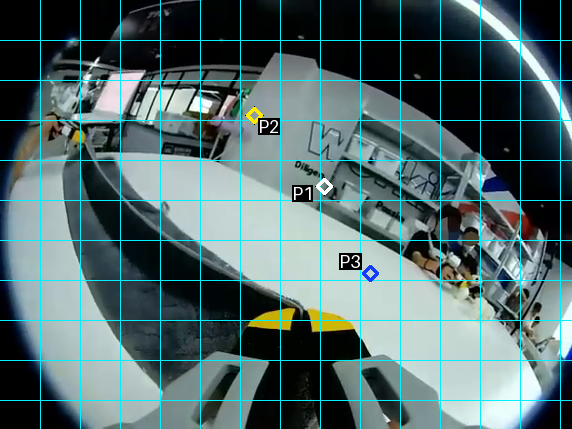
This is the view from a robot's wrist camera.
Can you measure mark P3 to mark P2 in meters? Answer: 2.81m
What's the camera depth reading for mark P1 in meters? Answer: 2.62m
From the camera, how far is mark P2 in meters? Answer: 2.50m
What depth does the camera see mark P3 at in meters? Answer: 0.51m
